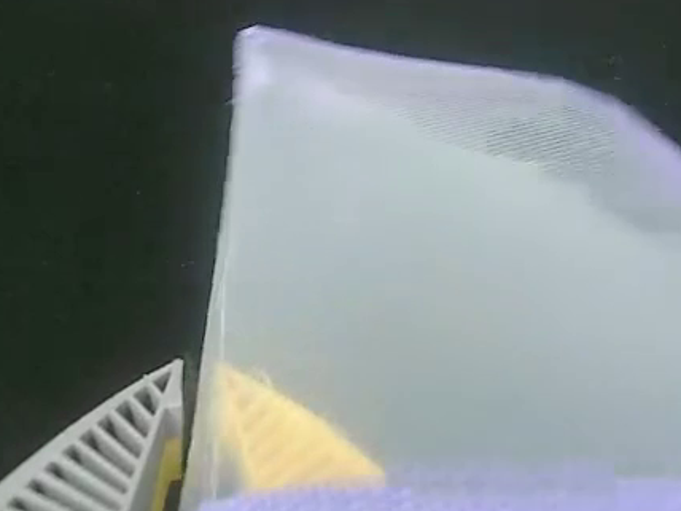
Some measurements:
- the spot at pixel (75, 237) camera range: 22.6 cm.
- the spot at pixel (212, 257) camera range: 22.8 cm.
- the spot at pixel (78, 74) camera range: 26.4 cm.
